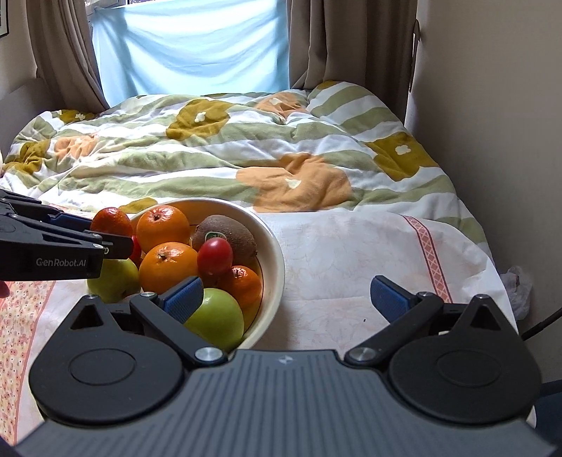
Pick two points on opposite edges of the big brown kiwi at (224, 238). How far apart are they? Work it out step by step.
Physical size ~ 6.0 cm
Edge pixels: (196, 228), (256, 250)
Apparent size = sqrt((256 - 196)**2 + (250 - 228)**2) = 64 px
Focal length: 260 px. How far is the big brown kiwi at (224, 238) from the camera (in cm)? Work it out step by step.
Depth = focal length * physical size / apparent size = 260 * 6.0 / 64 = 24.4 cm
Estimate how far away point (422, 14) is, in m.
0.805
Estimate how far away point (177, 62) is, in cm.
118.1
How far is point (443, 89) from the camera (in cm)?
83.0
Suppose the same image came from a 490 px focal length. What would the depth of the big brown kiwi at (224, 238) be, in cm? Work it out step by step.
Depth = focal length * physical size / apparent size = 490 * 6.0 / 64 = 45.9 cm
